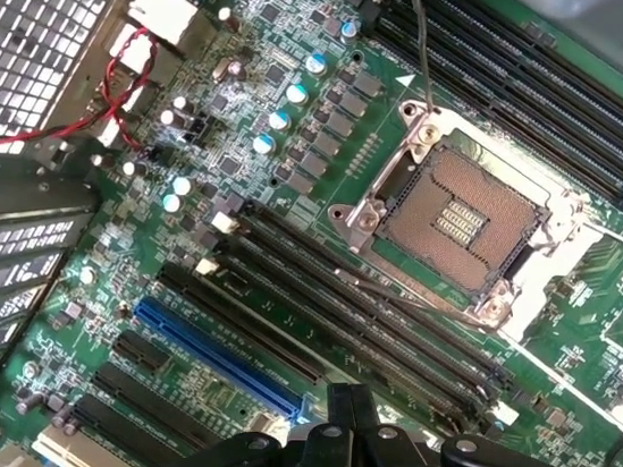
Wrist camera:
Tell me: the point at [126, 40] or the open processor socket @ [461, 217], which is nearer the camera? Format: JSON
Answer: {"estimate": "point at [126, 40]"}
Is it the case that the point at [504, 187] is closer to the camera than the point at [27, 228]? Format: JSON
Answer: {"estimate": false}
Need depth of the point at [86, 442] from the camera. Answer in m. No need to be exact. Format: JSON
Answer: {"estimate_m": 0.22}
Depth reading at the point at [73, 414]? Answer in m. No need to be exact. Format: JSON
Answer: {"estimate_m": 0.22}
Distance of the point at [501, 127] from the lens? Answer in m. No need to be exact. Format: JSON
Answer: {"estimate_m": 0.20}
What's the z-distance of the point at [43, 273] from the camera? Answer in m. No need to be exact. Format: JSON
Answer: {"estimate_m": 0.21}
